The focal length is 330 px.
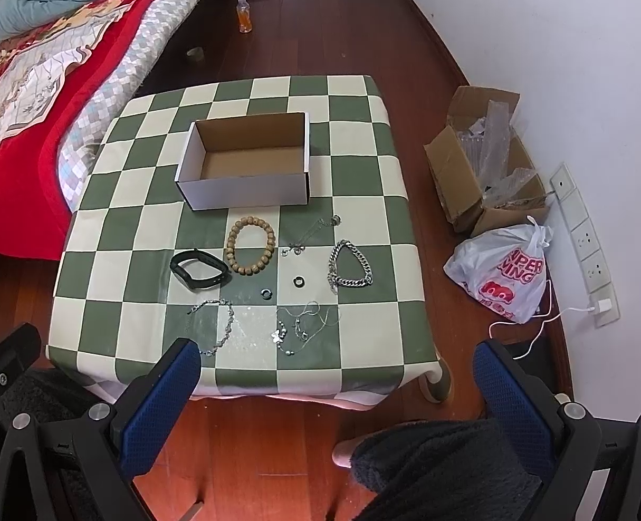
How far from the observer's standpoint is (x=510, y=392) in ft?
0.250

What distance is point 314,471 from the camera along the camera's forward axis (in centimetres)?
68.6

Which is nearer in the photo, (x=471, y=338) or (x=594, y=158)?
(x=594, y=158)

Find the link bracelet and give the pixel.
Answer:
(350, 265)

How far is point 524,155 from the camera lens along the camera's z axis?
0.830 meters

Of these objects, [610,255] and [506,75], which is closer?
[610,255]

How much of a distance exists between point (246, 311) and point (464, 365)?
0.661 metres

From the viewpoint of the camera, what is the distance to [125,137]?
53.6 centimetres

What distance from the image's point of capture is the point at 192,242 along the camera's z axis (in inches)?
17.38

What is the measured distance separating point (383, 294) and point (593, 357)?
2.258 feet

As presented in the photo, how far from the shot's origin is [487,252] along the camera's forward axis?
0.776 m

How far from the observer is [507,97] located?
800mm

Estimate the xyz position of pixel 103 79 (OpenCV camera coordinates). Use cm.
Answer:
(-57.3, -45.8, 60.5)

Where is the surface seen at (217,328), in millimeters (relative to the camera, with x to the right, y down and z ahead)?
(-132, 86, 393)

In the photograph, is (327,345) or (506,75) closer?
(327,345)

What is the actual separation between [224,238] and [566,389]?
3.173ft

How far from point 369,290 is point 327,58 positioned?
137.9cm

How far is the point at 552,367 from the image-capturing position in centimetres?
74.9
